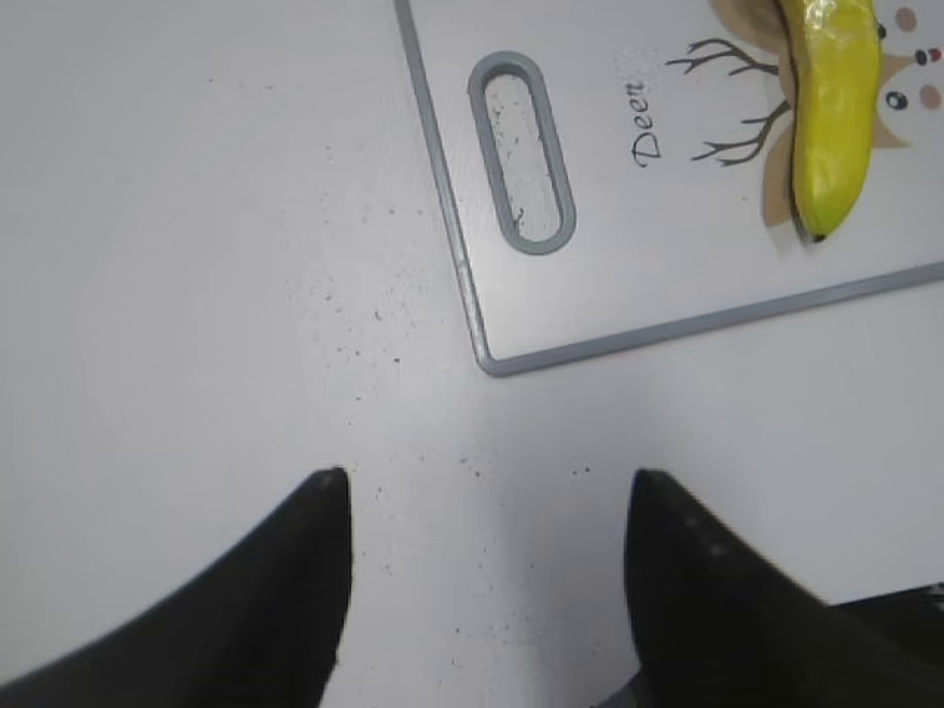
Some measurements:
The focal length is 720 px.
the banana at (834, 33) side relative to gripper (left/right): Right.
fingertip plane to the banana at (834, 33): 27 cm.
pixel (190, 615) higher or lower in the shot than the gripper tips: Lower.
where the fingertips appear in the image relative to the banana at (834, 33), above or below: Below.
